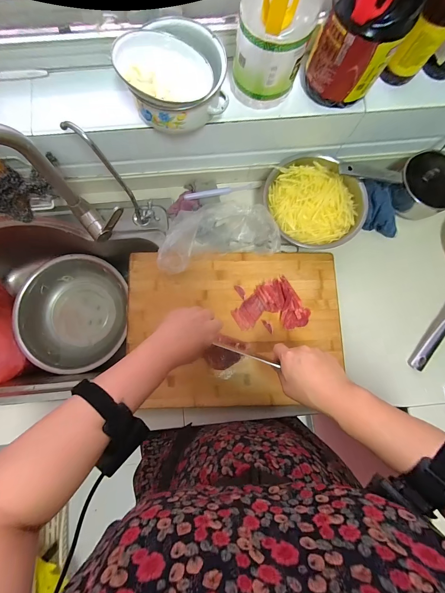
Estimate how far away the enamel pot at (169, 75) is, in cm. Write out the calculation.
Opposite edges: (111, 63), (227, 63)
True size ≈ 19.0 cm
Apparent size = 227 - 111 = 116 px
Focal length ≈ 270 px
Depth = focal length × true size / apparent size = 270 × 19.0 / 116 = 44.2 cm
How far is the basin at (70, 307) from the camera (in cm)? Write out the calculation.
Opposite edges: (70, 254), (70, 374)
True size ≈ 33.8 cm
Apparent size = 374 - 254 = 120 px
Depth = focal length × true size / apparent size = 270 × 33.8 / 120 = 76.0 cm
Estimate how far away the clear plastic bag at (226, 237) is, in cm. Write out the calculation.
Opposite edges: (157, 252), (278, 227)
True size ≈ 26.2 cm
Apparent size = √((278 - 157)² + (252 - 227)²) = 124 px
Depth = focal length × true size / apparent size = 270 × 26.2 / 124 = 57.0 cm
